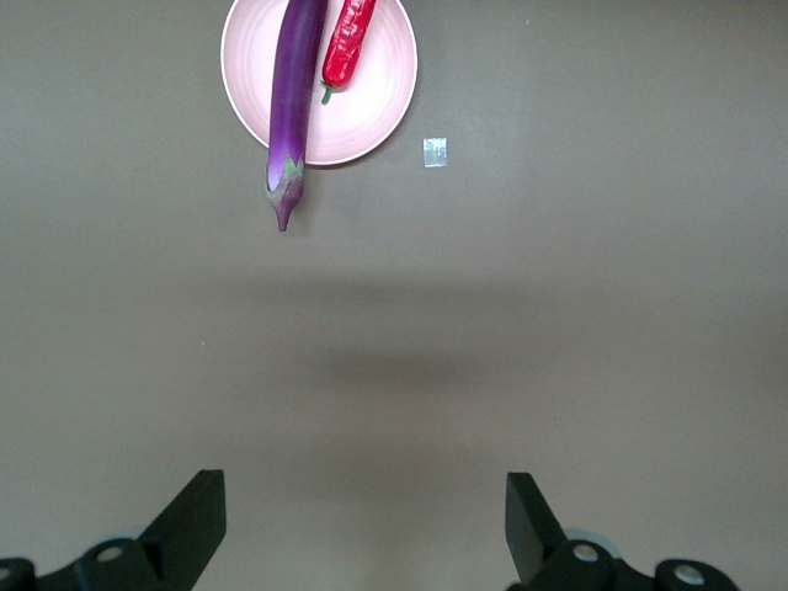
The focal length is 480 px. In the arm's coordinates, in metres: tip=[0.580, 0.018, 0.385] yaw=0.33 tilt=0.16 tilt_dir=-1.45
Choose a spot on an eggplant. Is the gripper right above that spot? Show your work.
Eggplant: pixel (299, 33)
Spot straight below the gripper: (399, 273)
Gap right in the image ≈ -0.092 m
Gap up in the image ≈ 0.242 m
Image right, in the arm's axes = (cos(yaw), sin(yaw)) = (cos(0.33), sin(0.33)) = (0.946, 0.324)
Image up, in the arm's axes = (-sin(yaw), cos(yaw)) = (-0.324, 0.946)
Move = gap right * image right + gap up * image up = -0.092 * (0.946, 0.324) + 0.242 * (-0.324, 0.946) = (-0.165, 0.199) m
Target = tip + move = (0.580, 0.018) + (-0.165, 0.199) = (0.415, 0.217) m
Distance to move = sqrt((-0.165)^2 + 0.199^2) = 0.259 m
Lined up (within 0.02 m)? 0.259 >= 0.02, so no
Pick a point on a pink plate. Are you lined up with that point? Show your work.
Pink plate: pixel (362, 113)
Spot straight below the gripper: (399, 273)
Gap right in the image ≈ -0.037 m
Gap up in the image ≈ 0.172 m
Image right, in the arm's axes = (cos(yaw), sin(yaw)) = (cos(0.33), sin(0.33)) = (0.946, 0.324)
Image up, in the arm's axes = (-sin(yaw), cos(yaw)) = (-0.324, 0.946)
Move = gap right * image right + gap up * image up = -0.037 * (0.946, 0.324) + 0.172 * (-0.324, 0.946) = (-0.091, 0.151) m
Target = tip + move = (0.580, 0.018) + (-0.091, 0.151) = (0.489, 0.169) m
Distance to move = sqrt((-0.091)^2 + 0.151^2) = 0.176 m
Lined up (within 0.02 m)? 0.176 >= 0.02, so no
